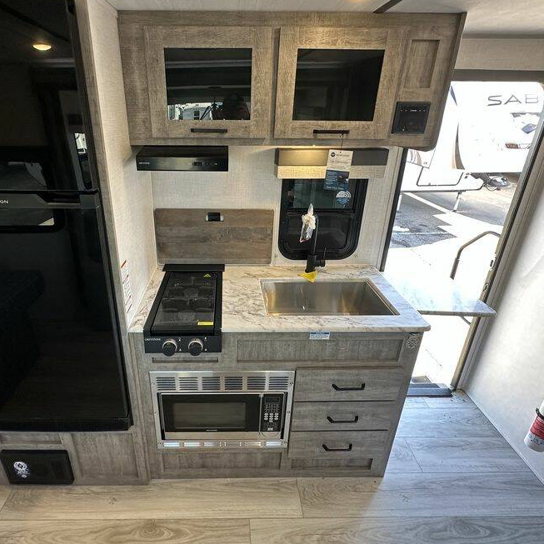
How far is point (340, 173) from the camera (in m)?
1.71
